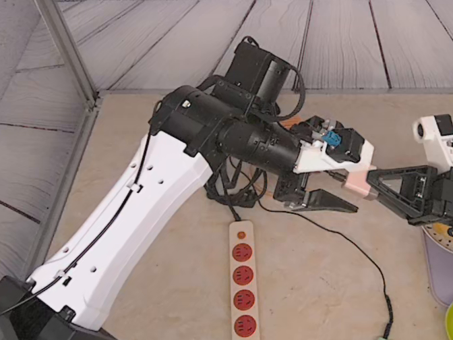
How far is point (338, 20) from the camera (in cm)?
112.1
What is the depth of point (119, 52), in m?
1.187
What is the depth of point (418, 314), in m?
0.884
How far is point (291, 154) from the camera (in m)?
0.590
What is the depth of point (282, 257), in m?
0.959
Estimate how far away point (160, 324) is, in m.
0.880
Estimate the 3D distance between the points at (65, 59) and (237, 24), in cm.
40.3
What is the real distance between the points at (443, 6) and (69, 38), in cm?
82.4
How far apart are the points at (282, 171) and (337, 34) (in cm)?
61.4
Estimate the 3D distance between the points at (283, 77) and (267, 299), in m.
0.485
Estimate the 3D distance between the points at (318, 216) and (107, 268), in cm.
62.2
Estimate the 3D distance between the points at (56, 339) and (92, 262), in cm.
6.4
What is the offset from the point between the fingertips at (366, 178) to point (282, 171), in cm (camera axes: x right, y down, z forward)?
-10.4, -1.2, -4.6
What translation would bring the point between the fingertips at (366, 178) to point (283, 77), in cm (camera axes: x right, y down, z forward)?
-10.2, -12.2, -5.7
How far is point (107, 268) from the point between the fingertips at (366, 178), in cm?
32.7
